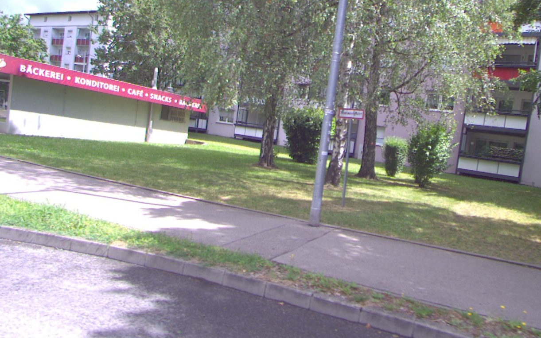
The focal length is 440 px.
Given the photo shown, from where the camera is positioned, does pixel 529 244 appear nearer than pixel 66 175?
Yes

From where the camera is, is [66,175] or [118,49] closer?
[66,175]

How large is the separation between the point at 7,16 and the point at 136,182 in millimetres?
65767

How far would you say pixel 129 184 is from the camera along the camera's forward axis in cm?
971

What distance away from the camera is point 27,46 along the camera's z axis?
59974 millimetres

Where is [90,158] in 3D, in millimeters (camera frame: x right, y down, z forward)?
(-5432, -309, 13807)

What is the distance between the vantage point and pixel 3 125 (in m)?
21.5

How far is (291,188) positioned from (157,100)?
1697 centimetres

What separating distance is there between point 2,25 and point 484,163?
6329 centimetres

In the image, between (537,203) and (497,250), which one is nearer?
(497,250)

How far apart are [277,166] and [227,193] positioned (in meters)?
7.72

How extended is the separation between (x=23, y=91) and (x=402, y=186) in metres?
17.7

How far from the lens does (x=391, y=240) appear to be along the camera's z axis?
6.78 meters

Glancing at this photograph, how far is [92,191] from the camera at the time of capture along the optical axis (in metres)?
8.66

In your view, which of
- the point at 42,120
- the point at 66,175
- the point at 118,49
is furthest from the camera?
the point at 118,49

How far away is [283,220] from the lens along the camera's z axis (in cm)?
753

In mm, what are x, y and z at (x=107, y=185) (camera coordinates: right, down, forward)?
(-3380, 328, 9432)

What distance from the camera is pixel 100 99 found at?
80.5 ft

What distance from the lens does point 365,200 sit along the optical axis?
1110 cm

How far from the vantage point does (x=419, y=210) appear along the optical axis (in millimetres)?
10283

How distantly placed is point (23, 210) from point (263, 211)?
3.78 m

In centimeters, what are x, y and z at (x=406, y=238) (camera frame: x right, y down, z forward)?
(224, 110, 700)

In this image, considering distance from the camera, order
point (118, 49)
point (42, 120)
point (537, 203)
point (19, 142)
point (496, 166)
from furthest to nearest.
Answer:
point (118, 49) > point (496, 166) > point (42, 120) > point (19, 142) > point (537, 203)
